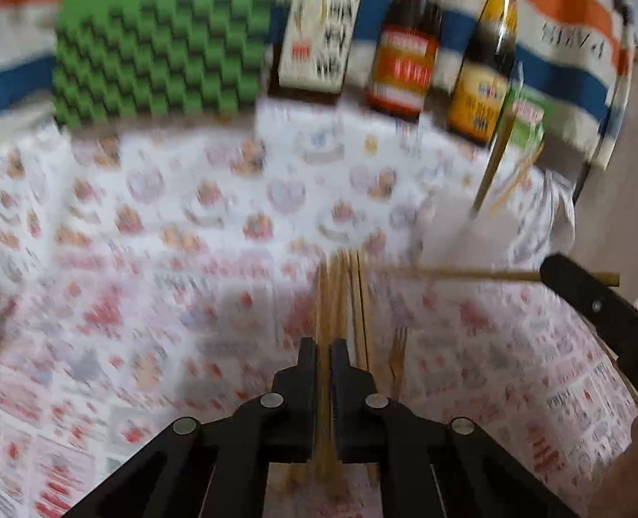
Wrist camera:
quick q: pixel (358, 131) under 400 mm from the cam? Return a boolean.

True

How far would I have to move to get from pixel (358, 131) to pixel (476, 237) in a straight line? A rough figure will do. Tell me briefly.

Approximately 140 mm.

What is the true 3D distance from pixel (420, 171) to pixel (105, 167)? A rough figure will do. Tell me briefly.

Estimated: 300 mm.

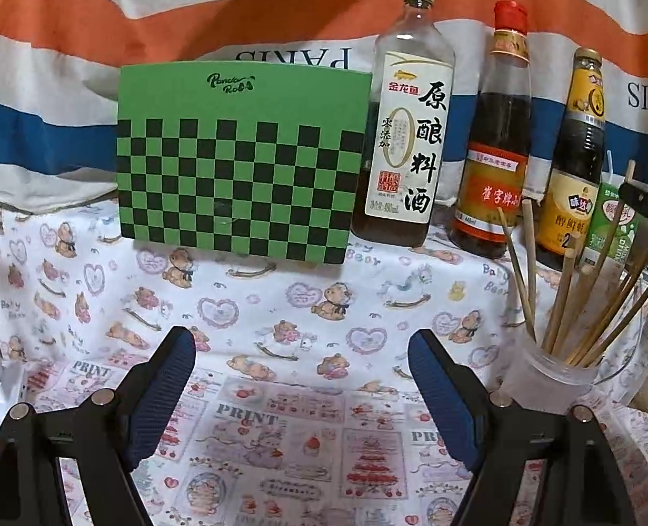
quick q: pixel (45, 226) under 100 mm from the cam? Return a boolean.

False

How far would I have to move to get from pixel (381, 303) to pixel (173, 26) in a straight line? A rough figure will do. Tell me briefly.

Approximately 305 mm.

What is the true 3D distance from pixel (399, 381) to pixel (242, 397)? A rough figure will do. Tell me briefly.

Estimated: 152 mm.

